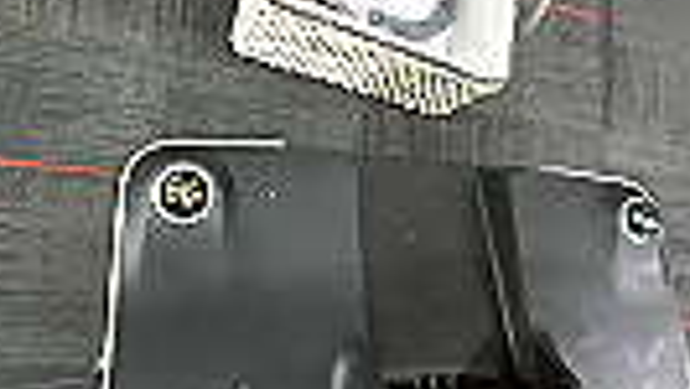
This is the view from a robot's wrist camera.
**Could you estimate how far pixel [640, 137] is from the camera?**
104.5 centimetres

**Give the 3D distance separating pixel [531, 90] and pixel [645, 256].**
45.4 centimetres

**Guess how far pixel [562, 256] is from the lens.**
55.1 centimetres

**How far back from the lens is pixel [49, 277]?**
58.4 centimetres

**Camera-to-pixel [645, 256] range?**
59.1 centimetres

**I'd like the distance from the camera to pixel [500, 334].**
52.7 centimetres

